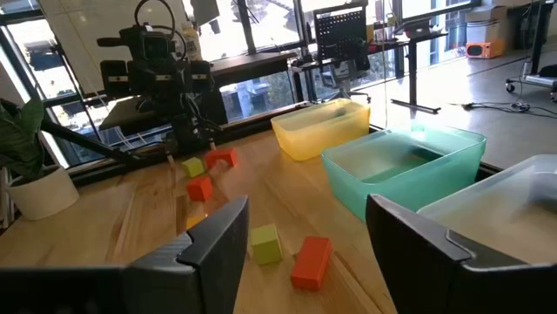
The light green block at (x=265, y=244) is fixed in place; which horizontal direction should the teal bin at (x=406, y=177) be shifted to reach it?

left

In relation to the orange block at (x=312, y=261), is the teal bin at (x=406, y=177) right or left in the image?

right

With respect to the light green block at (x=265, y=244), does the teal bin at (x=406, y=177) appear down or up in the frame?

up

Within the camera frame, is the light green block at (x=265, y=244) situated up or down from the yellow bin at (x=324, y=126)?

down

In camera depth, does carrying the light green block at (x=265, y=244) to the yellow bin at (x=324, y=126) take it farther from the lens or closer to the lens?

farther

